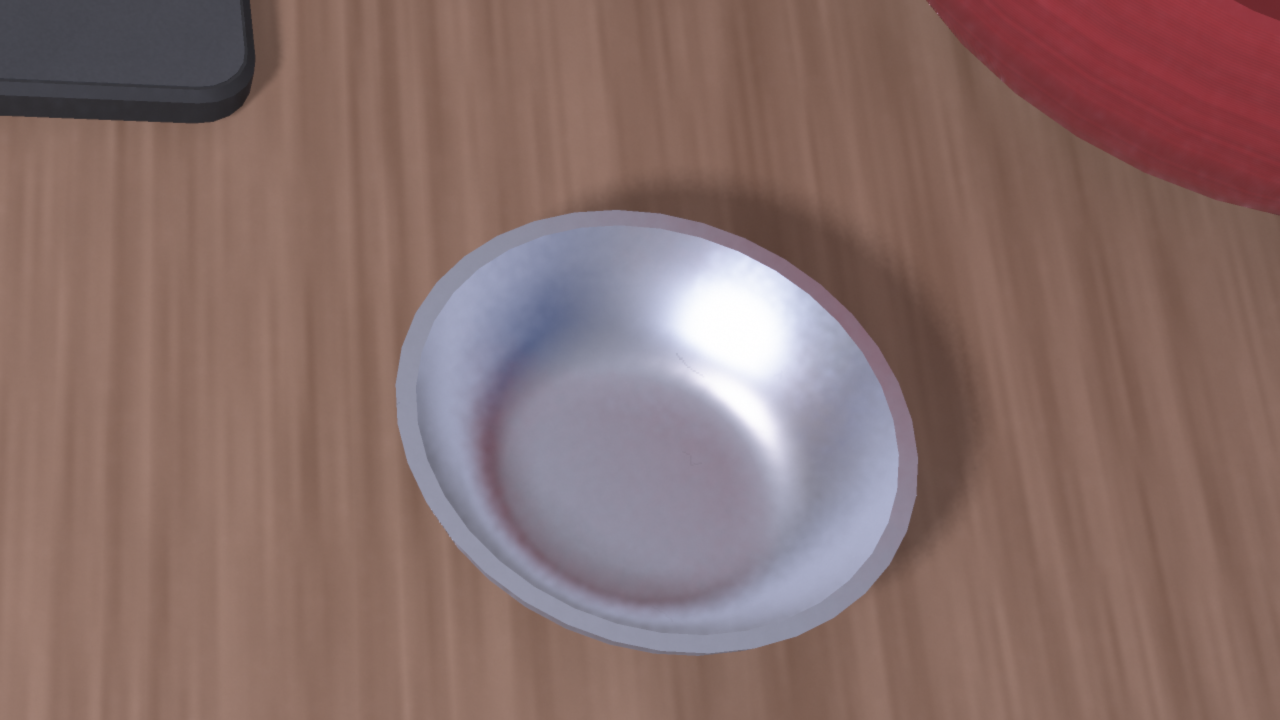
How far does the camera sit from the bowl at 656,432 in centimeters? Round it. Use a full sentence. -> From where the picture was taken, the bowl at 656,432 is about 51 cm away.
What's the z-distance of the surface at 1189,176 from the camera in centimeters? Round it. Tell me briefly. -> The depth at the surface at 1189,176 is 53 cm.
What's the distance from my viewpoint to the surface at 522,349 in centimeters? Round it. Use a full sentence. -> From the viewpoint of this photo, the surface at 522,349 is 51 cm away.
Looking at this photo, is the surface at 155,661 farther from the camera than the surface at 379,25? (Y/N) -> N
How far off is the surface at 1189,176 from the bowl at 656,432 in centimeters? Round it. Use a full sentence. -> The distance separating the bowl at 656,432 and the surface at 1189,176 is roughly 9 cm.
